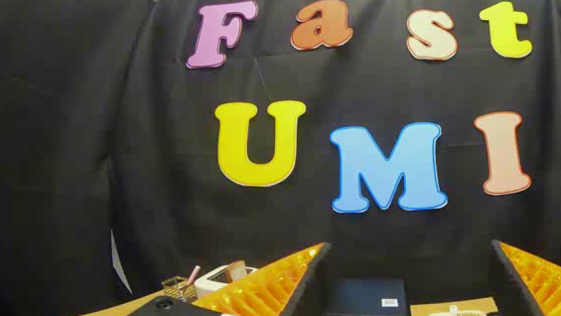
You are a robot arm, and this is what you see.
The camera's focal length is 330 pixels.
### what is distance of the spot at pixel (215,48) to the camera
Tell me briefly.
I'd estimate 122.3 cm.

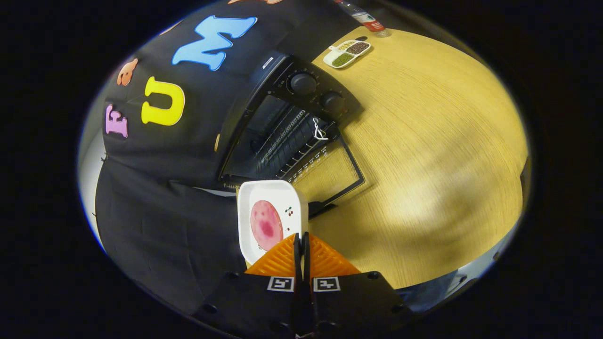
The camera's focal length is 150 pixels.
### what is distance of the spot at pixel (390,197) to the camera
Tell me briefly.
I'd estimate 21.4 cm.

